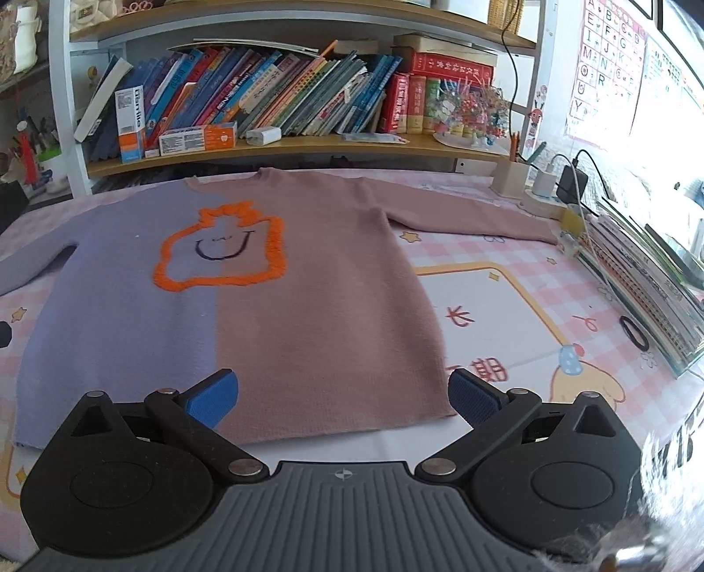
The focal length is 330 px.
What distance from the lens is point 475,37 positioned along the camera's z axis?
1.679 ft

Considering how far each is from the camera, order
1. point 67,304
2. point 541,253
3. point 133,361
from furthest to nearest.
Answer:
point 541,253 > point 67,304 > point 133,361

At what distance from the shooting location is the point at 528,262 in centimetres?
36.7

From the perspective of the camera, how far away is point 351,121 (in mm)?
599

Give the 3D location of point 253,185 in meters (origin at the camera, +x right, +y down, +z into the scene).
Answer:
(-0.133, -0.163, 0.464)

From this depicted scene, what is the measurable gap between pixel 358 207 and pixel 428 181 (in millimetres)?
210

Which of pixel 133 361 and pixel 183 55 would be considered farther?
pixel 183 55

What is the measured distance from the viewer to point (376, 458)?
7.17 inches

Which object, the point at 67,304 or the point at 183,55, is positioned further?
the point at 183,55

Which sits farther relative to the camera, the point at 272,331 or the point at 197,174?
the point at 197,174

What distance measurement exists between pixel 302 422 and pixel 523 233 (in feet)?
1.308

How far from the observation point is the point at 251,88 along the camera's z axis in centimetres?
51.1

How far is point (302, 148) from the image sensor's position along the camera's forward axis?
55.2 centimetres

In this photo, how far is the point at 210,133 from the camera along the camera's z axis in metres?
0.501

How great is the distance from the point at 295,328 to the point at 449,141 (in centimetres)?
58.1

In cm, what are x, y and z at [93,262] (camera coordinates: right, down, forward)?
(-28.8, -3.7, 30.2)

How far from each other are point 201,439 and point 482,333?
25.8cm

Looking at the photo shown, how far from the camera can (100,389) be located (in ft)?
0.613

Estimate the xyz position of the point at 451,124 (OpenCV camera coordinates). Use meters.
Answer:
(0.227, -0.353, 0.591)

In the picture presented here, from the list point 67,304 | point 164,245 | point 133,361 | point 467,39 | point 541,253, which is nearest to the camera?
point 133,361

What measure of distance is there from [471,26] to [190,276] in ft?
2.085

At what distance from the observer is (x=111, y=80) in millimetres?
369

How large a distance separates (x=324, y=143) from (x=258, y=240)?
32.2 centimetres
